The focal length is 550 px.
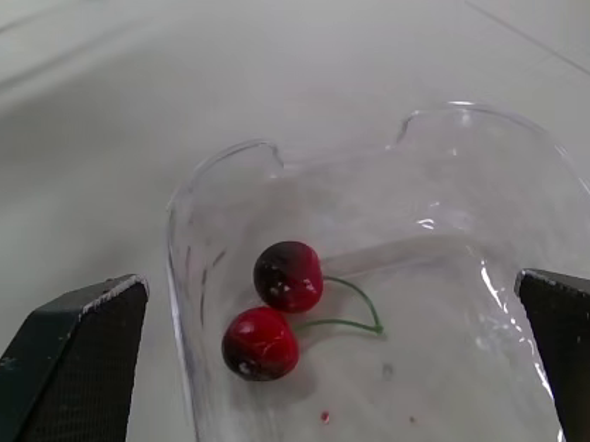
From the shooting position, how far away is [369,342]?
0.240 meters

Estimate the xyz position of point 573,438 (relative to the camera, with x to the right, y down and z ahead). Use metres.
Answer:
(0.042, 0.033, 0.082)

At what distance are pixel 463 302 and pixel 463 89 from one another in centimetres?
14.4

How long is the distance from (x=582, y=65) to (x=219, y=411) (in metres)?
0.293

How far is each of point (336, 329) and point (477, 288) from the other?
66mm

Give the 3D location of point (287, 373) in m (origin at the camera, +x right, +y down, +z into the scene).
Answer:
(-0.003, 0.063, 0.227)

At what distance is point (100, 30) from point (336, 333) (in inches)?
10.79

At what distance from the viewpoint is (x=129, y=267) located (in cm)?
26.9

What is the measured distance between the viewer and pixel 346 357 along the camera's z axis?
23.7 cm

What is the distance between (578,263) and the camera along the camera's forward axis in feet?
0.843

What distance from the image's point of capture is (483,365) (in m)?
0.232

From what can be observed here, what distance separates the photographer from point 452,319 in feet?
0.801

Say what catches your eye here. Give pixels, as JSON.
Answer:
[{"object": "clear square bowl", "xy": [438, 400]}]

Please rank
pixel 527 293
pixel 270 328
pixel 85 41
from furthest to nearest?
pixel 85 41 > pixel 270 328 > pixel 527 293

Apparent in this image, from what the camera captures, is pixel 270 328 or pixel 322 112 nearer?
pixel 270 328

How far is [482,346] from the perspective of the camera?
237mm

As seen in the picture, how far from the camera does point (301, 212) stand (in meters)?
0.284
